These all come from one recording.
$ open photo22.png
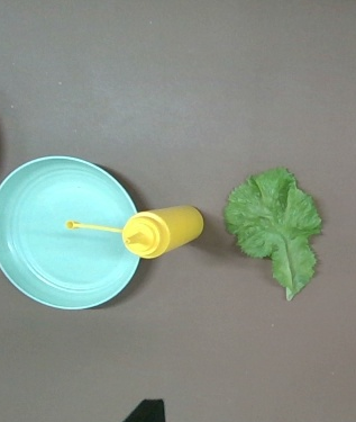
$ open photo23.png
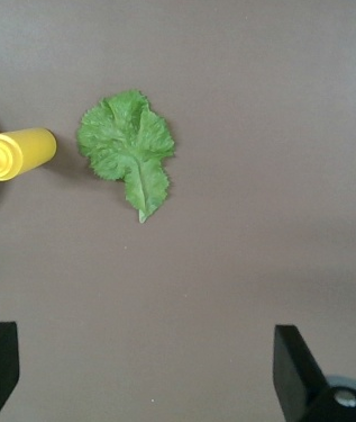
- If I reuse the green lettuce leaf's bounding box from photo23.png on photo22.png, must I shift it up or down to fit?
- down
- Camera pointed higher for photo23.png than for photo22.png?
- no
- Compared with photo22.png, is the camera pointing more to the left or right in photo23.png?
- right
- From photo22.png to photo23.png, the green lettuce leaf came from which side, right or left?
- right
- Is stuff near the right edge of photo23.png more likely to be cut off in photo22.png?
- yes
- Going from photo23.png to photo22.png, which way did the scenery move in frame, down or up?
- down
